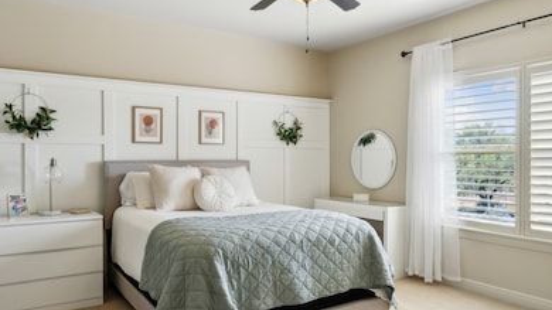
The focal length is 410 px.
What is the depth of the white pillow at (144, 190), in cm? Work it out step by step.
Edges: (140, 171), (145, 209)
True size ≈ 35.4 cm
Size in the image = √((145 - 140)² + (209 - 171)²) = 38 px
Depth = focal length × true size / size in the image = 410 × 35.4 / 38 = 381.9 cm
